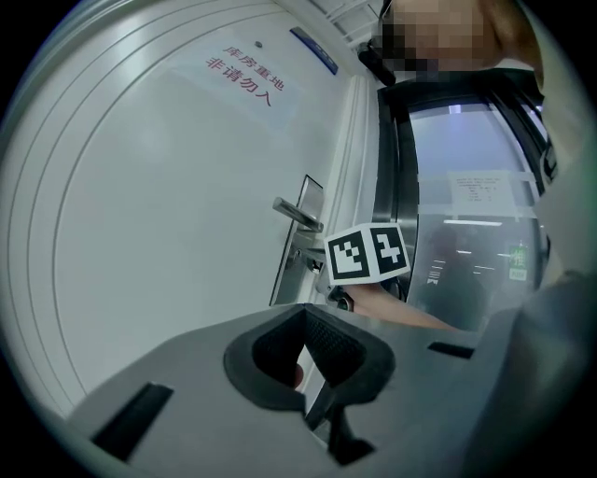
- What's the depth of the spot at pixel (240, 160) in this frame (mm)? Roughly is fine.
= 233
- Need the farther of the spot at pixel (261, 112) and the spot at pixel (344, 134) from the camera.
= spot at pixel (344, 134)
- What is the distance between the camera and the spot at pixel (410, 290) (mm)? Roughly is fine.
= 479
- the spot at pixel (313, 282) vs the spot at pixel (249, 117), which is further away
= spot at pixel (313, 282)
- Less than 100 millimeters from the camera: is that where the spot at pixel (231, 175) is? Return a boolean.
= False
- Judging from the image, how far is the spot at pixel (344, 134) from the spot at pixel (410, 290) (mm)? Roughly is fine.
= 663
